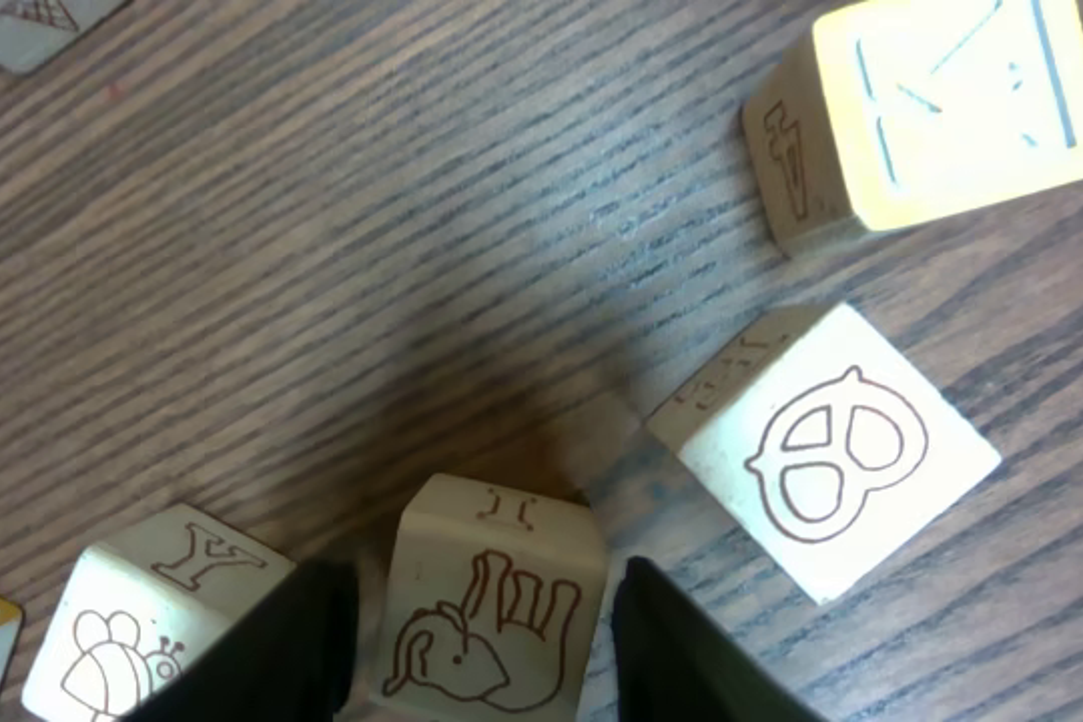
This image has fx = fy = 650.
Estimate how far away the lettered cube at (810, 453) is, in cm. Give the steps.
Actual size ≈ 2.9 cm
Edge pixels: (740, 521), (907, 361)
Size in the image = √((907 - 740)² + (521 - 361)²) = 231 px
Distance = focal length · actual size / size in the image = 650 · 2.9 / 231 = 8.2 cm
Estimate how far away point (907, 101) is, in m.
0.082
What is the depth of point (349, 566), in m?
0.126
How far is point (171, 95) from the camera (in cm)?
12.7
